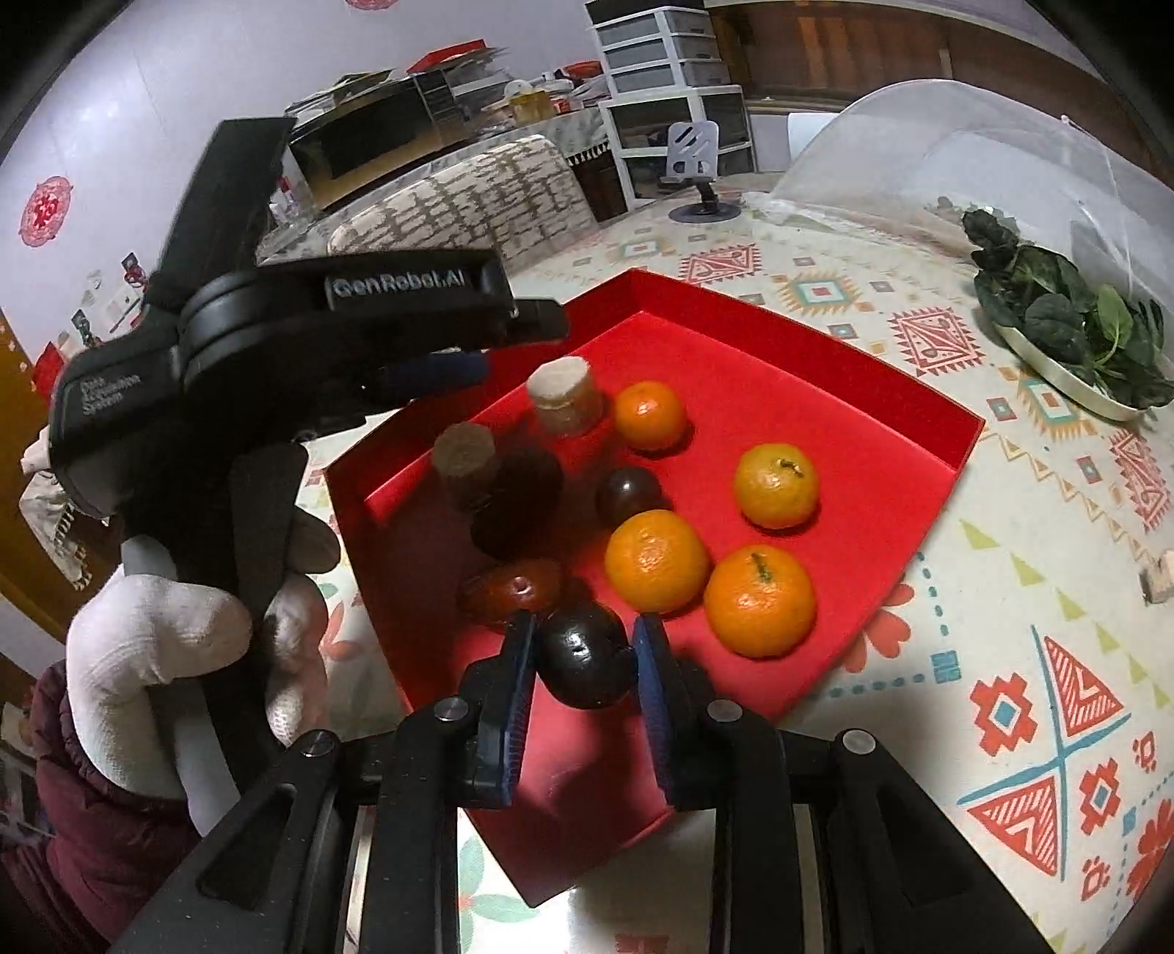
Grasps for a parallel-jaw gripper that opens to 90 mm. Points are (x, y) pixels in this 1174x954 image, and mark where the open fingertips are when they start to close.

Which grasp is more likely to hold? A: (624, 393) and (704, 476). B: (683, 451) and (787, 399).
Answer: A

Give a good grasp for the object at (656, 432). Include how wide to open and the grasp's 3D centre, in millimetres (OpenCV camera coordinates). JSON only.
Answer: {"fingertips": [[591, 456], [705, 405]], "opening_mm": 61, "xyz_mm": [33, -36, 208]}

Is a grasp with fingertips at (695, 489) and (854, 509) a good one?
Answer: Yes

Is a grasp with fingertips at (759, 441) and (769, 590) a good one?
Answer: No

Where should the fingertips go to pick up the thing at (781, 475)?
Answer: [[705, 503], [841, 506]]

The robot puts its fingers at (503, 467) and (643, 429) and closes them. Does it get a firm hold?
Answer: No

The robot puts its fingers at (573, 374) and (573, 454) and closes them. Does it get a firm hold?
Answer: Yes

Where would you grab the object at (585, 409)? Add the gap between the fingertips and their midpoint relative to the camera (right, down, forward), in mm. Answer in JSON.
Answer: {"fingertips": [[521, 429], [619, 393]], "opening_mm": 55, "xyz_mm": [-5, -49, 231]}

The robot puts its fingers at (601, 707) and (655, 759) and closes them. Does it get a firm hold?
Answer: No

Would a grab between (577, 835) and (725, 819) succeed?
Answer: No

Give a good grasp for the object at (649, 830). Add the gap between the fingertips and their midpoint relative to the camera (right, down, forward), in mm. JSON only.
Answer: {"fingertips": [[608, 813], [657, 871]], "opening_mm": 25, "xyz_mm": [16, 100, 106]}

